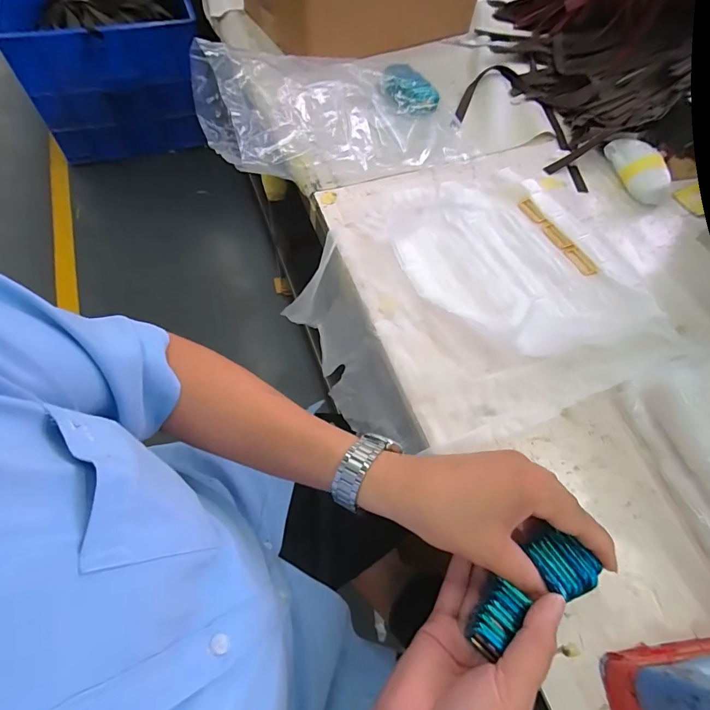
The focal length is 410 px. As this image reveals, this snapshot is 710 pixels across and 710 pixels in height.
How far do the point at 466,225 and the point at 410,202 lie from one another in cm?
7.8

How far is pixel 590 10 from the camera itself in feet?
2.549

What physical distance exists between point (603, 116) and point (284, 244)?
0.815 m

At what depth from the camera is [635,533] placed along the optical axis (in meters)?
0.367

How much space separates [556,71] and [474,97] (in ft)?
0.576

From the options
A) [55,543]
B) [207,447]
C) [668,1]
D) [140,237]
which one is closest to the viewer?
[55,543]

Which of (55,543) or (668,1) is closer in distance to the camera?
(55,543)

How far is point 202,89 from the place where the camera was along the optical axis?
575 mm

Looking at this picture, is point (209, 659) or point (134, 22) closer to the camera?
point (209, 659)

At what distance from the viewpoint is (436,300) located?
1.542 feet

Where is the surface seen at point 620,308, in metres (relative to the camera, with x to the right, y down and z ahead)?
(0.293, -0.052, 0.456)

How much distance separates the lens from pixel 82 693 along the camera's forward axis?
0.163 meters

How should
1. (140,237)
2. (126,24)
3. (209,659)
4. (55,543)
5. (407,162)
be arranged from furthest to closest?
1. (140,237)
2. (126,24)
3. (407,162)
4. (209,659)
5. (55,543)

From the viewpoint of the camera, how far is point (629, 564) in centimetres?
35.4

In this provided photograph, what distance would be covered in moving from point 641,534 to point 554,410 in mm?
126

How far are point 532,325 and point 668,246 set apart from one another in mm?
266

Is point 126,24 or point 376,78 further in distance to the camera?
point 126,24

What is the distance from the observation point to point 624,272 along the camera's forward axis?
0.488m

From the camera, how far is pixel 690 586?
347mm

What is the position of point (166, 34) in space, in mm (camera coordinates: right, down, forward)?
(-636, -1079, 1388)

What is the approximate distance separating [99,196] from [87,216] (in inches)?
4.05

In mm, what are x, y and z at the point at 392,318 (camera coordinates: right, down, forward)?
(42, -40, 458)

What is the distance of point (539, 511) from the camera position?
0.280m
